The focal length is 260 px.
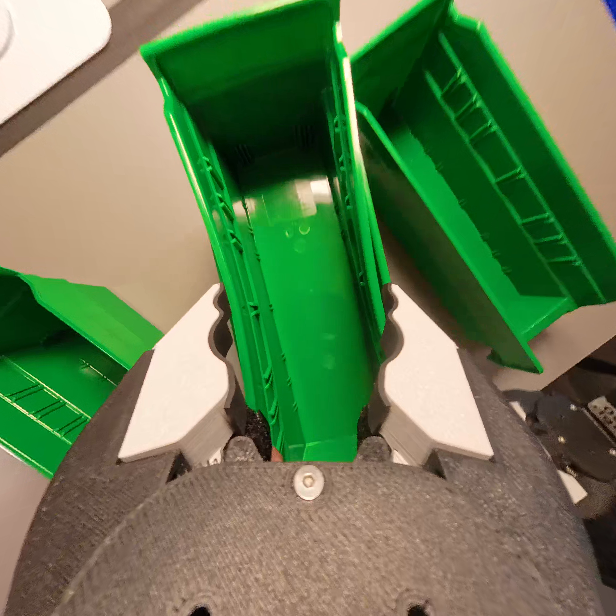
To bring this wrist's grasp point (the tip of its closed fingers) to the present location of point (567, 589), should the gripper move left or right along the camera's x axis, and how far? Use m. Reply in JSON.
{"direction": "right", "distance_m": 0.041}

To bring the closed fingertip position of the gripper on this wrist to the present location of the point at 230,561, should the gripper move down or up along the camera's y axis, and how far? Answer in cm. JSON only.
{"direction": "down", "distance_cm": 5.6}

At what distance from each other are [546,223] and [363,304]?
0.186 metres

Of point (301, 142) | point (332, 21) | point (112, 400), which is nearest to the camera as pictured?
point (112, 400)

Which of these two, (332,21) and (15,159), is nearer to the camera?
(332,21)

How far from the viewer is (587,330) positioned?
1.033ft

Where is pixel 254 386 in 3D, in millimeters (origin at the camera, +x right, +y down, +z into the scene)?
(-28, 42, 137)

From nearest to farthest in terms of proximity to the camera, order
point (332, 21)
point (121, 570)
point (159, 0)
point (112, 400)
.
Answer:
1. point (121, 570)
2. point (112, 400)
3. point (332, 21)
4. point (159, 0)

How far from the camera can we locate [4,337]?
0.718 ft

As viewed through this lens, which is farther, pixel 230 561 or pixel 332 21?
pixel 332 21

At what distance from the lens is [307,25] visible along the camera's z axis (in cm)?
13.0

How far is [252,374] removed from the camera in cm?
13.6

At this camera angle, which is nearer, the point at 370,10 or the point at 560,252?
the point at 560,252

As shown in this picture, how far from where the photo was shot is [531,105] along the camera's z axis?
188 mm

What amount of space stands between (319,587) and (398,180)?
229 millimetres

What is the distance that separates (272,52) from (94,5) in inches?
10.58

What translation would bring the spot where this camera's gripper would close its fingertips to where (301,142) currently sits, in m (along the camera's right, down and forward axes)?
(-0.005, -0.115, 0.053)

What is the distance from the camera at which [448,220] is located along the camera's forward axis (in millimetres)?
292

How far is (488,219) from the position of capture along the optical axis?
273mm

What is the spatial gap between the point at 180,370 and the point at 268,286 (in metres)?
0.140

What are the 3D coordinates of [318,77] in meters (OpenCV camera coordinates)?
(0.007, -0.141, 0.158)

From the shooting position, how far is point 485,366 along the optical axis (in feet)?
1.025

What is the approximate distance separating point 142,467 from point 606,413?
35.8cm

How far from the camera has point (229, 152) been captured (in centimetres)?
19.4

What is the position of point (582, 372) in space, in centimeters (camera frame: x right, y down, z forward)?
(123.1, 29.2, 116.1)

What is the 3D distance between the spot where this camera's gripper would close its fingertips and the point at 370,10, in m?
0.323

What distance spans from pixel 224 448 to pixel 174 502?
24 millimetres
